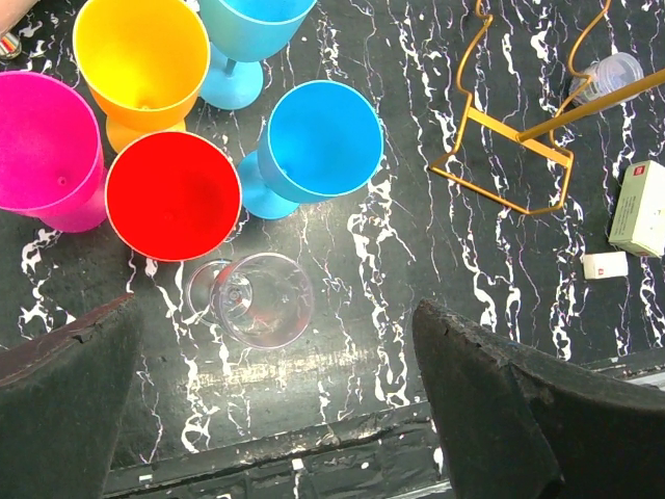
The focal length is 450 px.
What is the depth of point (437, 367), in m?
0.125
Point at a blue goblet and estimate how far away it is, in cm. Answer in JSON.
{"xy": [250, 25], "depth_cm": 30.6}
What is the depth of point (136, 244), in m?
0.277
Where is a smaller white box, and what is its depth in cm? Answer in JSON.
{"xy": [605, 265], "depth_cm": 56.3}
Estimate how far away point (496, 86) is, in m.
0.553
